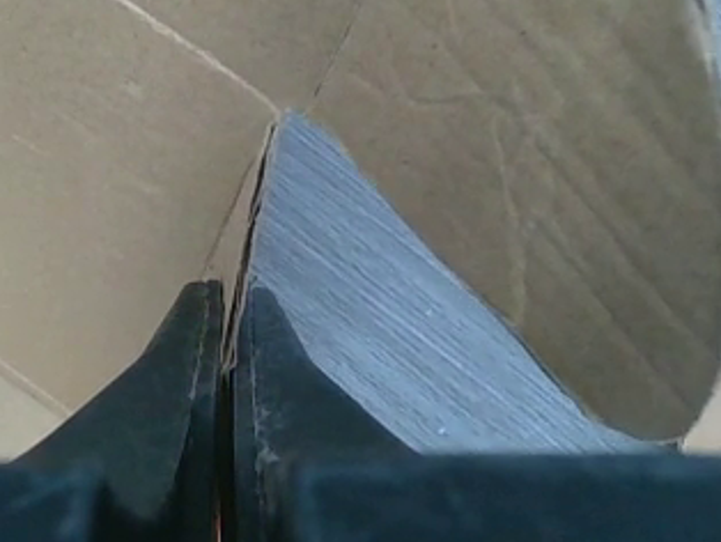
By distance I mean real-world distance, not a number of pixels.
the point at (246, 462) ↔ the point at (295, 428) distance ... 0.8 centimeters.
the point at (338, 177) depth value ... 37.0 centimeters.
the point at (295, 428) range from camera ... 8.7 centimeters.
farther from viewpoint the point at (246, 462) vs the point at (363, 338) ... The point at (363, 338).
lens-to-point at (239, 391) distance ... 9.8 centimeters.
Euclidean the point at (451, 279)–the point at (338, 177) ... 6.1 centimeters.
